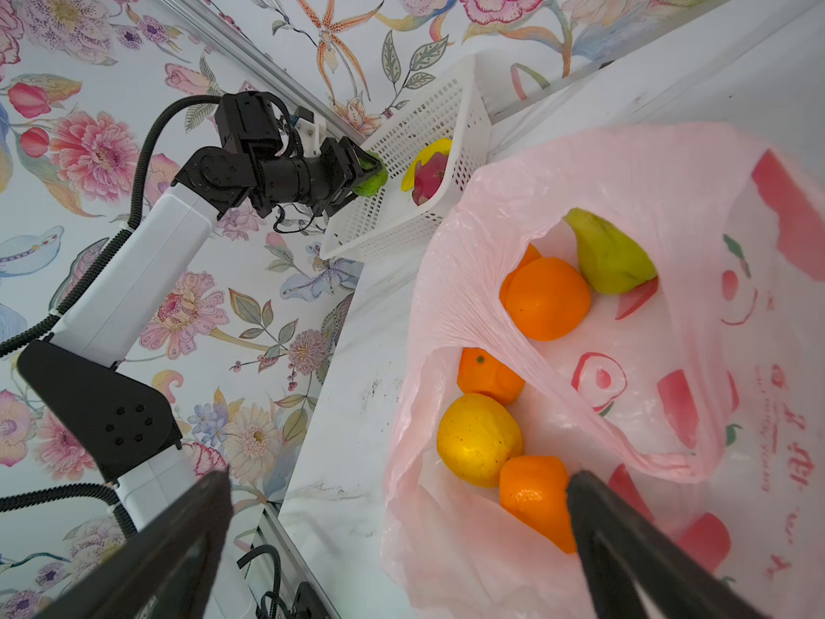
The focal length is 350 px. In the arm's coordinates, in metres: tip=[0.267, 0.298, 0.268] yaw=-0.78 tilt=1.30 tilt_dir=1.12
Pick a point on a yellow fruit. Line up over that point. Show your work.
Yellow fruit: pixel (478, 439)
Where the gripper would land: (694, 559)
Gap right in the image ≈ -0.110 m
Gap up in the image ≈ 0.084 m
Image right, in the arm's axes = (cos(yaw), sin(yaw)) = (cos(-0.78), sin(-0.78)) = (0.711, -0.703)
Image up, in the arm's axes = (-sin(yaw), cos(yaw)) = (0.703, 0.711)
Move = gap right · image right + gap up · image up = -0.110 · (0.711, -0.703) + 0.084 · (0.703, 0.711) = (-0.019, 0.137) m
New position = tip + move = (0.267, 0.298) + (-0.019, 0.137) = (0.248, 0.435) m
Length of the move = √((-0.019)² + 0.137²) = 0.138 m
Lined up already (within 0.02 m)? 0.138 ≥ 0.02, so no
